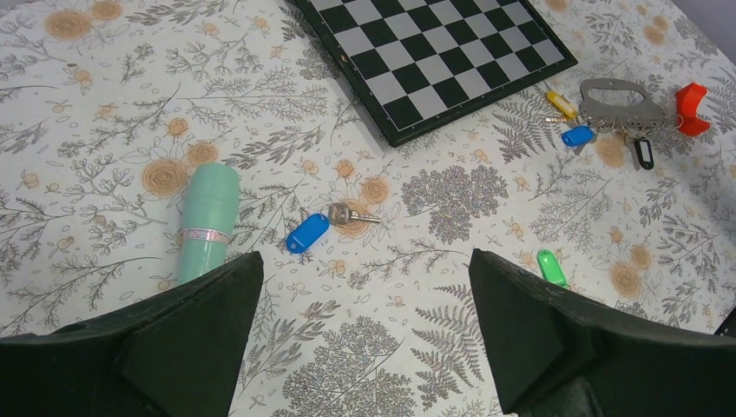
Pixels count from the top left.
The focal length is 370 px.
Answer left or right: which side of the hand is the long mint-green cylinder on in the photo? left
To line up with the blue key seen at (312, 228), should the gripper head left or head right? left
